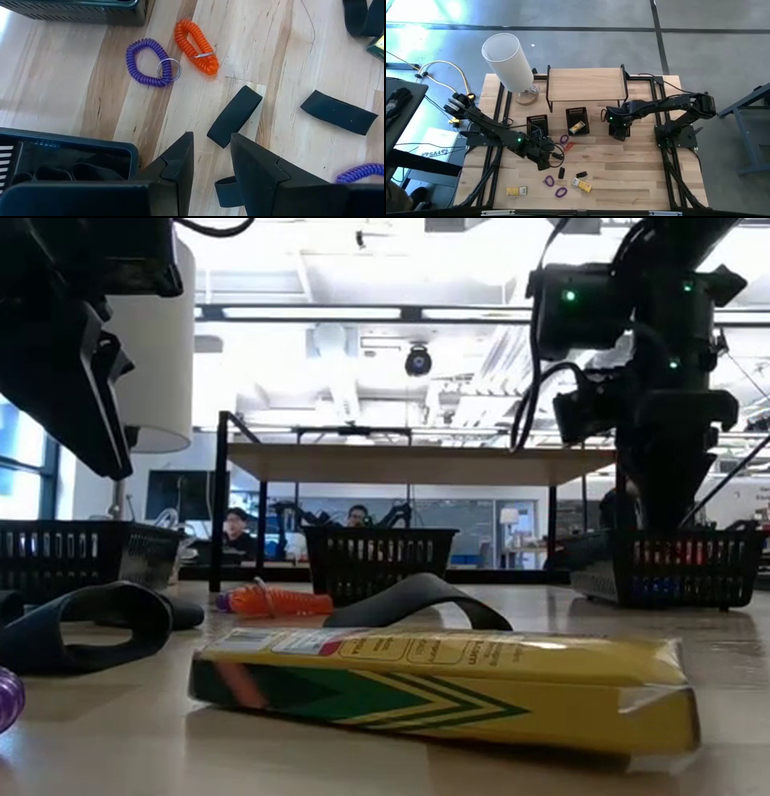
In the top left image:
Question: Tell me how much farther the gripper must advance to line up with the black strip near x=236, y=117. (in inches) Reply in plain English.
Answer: Projected onto the approach axis, the distance from the fingertips to the black strip near x=236, y=117 comes to 2.5 in.

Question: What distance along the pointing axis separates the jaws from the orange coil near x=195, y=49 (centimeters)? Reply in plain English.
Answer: The fingertips would draw level with the orange coil near x=195, y=49 after a forward move of 10.6 cm.

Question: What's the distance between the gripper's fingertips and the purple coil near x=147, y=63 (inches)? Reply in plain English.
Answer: Straight-line range from the fingertips to the purple coil near x=147, y=63: 4.9 in.

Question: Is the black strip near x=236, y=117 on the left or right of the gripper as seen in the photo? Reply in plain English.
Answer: For alignment with the black strip near x=236, y=117, the direction of travel is right.

